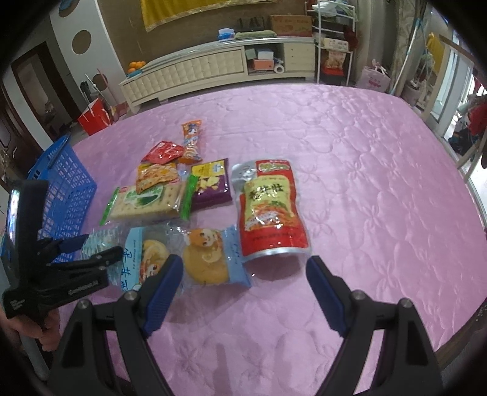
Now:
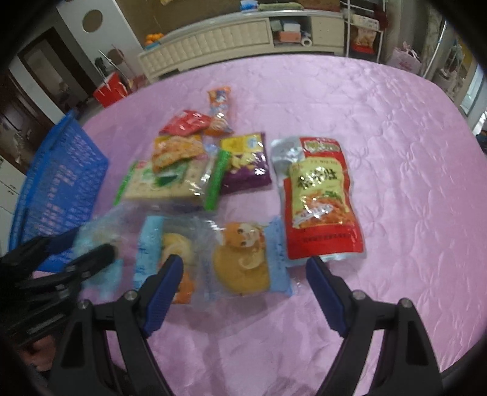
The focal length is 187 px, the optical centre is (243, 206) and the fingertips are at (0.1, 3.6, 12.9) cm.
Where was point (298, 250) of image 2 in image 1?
[249, 248]
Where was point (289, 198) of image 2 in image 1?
[243, 208]
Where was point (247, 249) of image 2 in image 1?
[208, 248]
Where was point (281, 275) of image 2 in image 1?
[238, 269]
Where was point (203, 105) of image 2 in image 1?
[178, 136]
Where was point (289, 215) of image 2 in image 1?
[242, 222]
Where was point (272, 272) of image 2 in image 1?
[230, 265]
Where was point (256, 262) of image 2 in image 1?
[215, 257]
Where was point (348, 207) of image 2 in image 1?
[294, 213]
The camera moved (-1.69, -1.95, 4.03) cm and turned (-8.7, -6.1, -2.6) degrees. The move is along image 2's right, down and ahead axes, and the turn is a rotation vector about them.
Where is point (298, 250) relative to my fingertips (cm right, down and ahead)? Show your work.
Same point in image 1: (249, 248)
Lens distortion: small
With the camera's turn undone = (249, 248) rotated by (8.7, 6.1, 2.6) degrees = (267, 220)
Shift in x = 267 - 298 = -31 px
Pixels from centre = 267 - 243 = 24 px
Depth = (focal length * move right - pixels from centre * move ahead) / shift = (187 * (-1.69) - 24 * 4.03) / (-31) = (-316.03 - 96.72) / (-31) = -412.75 / (-31) = 13.3 cm
Right of the camera ~ 4.1 cm
Down from the camera ~ 3.3 cm
From the fingertips = (right, down, depth) - fingertips = (4.1, 3.3, 13.3) - (0.1, 3.6, 12.9) = (4.0, -0.3, 0.4) cm
Between the fingers? maybe
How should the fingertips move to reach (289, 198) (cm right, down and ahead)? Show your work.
Same point in image 1: (243, 208)
Lens distortion: small
With the camera's turn undone = (243, 208) rotated by (8.7, 6.1, 2.6) degrees = (264, 180)
Shift in x = 264 - 289 = -25 px
Pixels from centre = 264 - 243 = 21 px
Depth = (focal length * move right - pixels from centre * move ahead) / shift = (187 * (-1.69) - 21 * 4.03) / (-25) = (-316.03 - 84.63) / (-25) = -400.66 / (-25) = 16.0 cm
Right of the camera = (x - centre x) * depth / focal length = (289 - 243) * 16.0 / 187 = 3.9 cm
Down from the camera = (y - centre y) * depth / focal length = (198 - 206) * 16.0 / 187 = -0.7 cm
From the fingertips = (right, down, depth) - fingertips = (3.9, -0.7, 16.0) - (0.1, 3.6, 12.9) = (3.8, -4.3, 3.1) cm
Between the fingers? no
